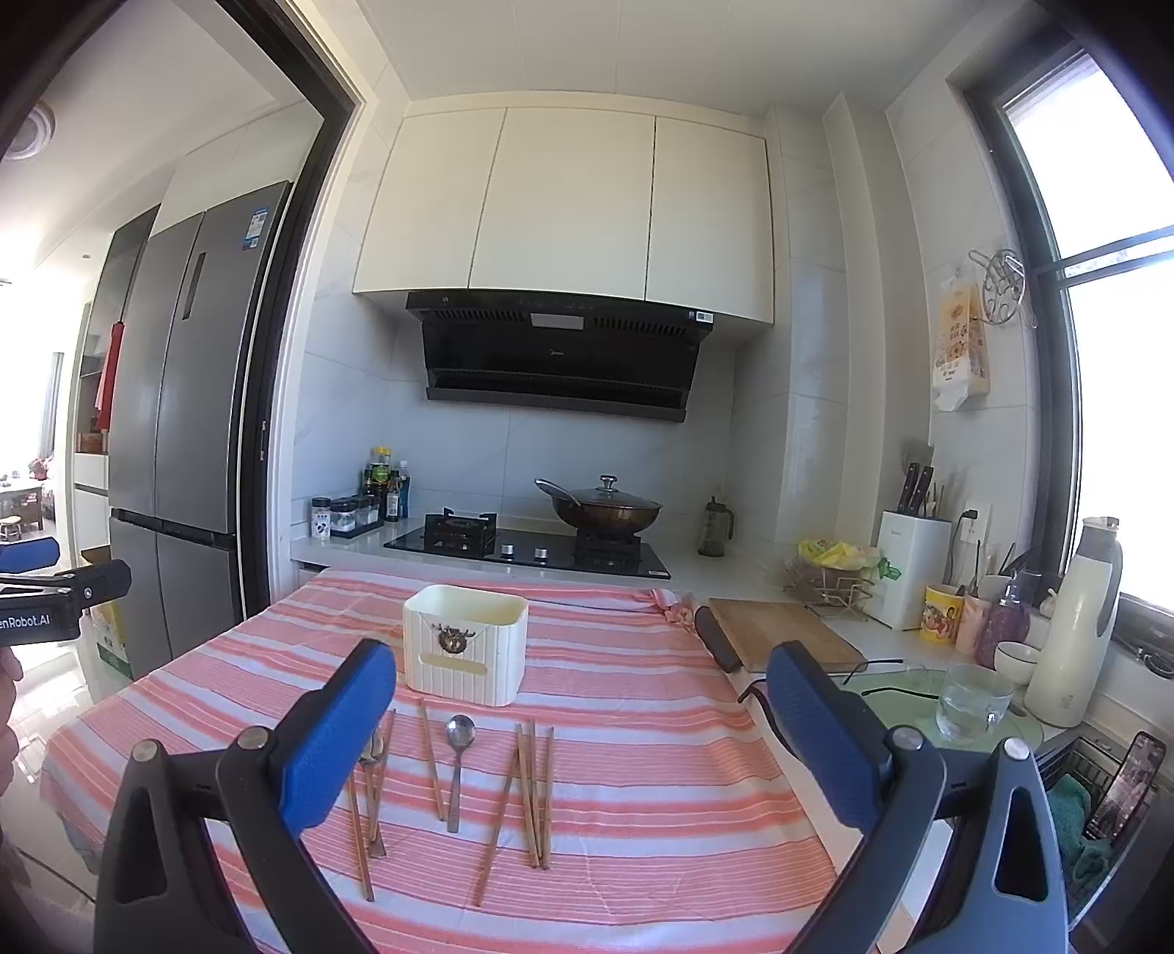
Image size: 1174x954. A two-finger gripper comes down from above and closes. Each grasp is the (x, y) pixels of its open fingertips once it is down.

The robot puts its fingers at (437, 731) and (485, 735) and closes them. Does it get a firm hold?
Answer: Yes

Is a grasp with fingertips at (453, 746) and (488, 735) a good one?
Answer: No

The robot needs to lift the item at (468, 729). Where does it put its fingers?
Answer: [[437, 735], [483, 736]]

